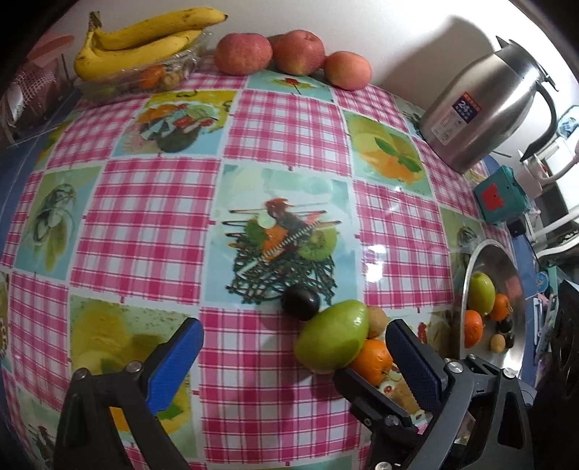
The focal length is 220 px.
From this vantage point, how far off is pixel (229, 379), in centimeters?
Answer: 13.1 cm
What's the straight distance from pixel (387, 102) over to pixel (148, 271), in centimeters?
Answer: 41.0 cm
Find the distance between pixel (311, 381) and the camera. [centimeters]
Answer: 14.3 cm
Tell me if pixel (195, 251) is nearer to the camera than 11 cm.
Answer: No
